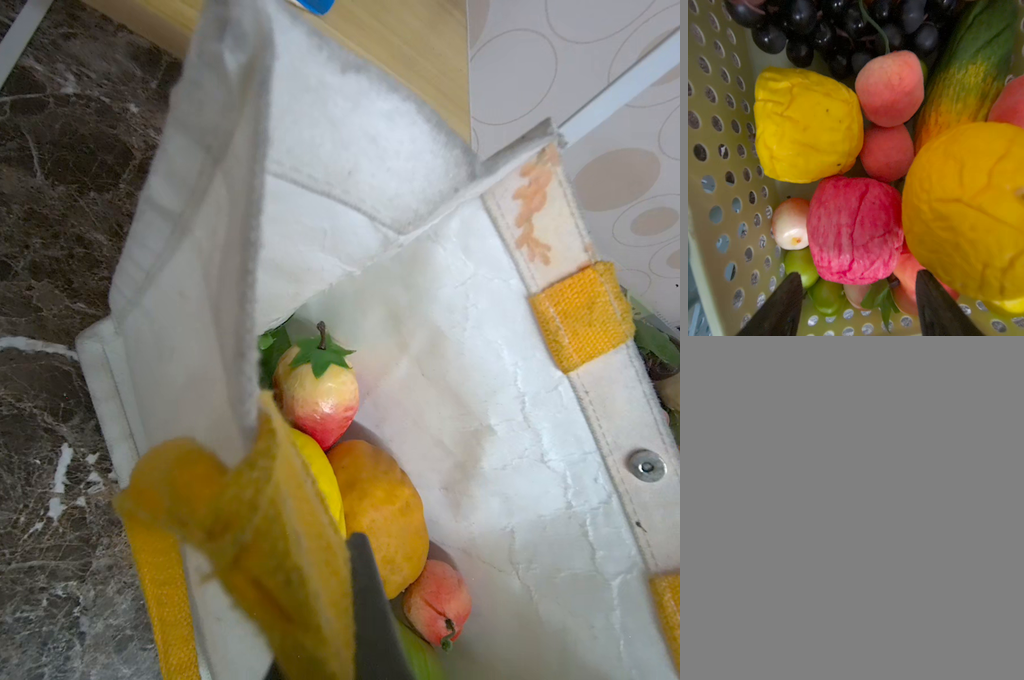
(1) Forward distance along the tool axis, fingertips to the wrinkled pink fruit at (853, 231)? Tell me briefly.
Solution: 2.1 centimeters from the fingertips.
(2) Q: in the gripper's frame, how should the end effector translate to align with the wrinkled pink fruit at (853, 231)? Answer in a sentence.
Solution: That's 0.2 centimeters to the left and 1.1 centimeters up.
